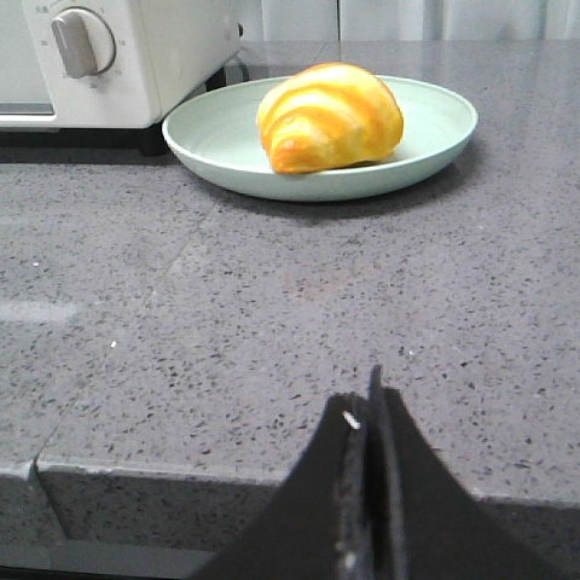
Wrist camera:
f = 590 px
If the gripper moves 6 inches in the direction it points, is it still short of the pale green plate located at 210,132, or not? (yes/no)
Yes.
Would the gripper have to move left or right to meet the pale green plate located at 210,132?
Should be left.
